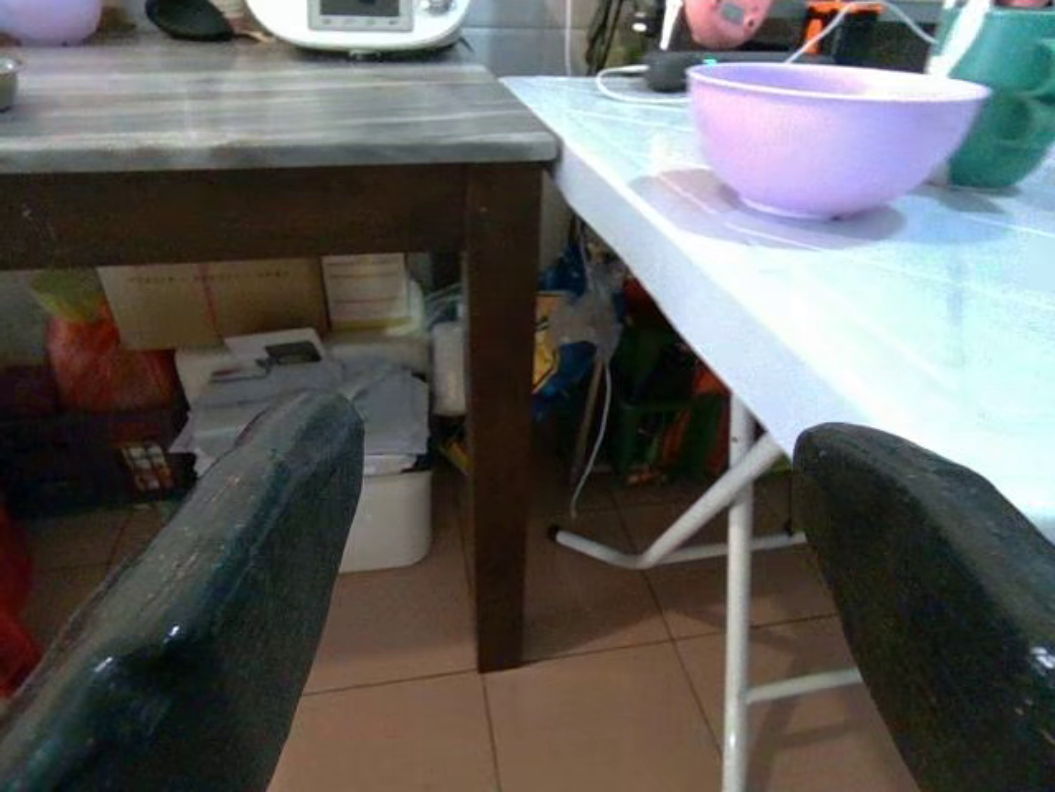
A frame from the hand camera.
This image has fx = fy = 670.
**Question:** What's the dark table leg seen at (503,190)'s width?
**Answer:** About 6.0 centimeters

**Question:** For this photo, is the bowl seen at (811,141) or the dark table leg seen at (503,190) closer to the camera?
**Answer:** The bowl

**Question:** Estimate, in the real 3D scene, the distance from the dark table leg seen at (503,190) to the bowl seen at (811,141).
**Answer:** About 27.2 centimeters

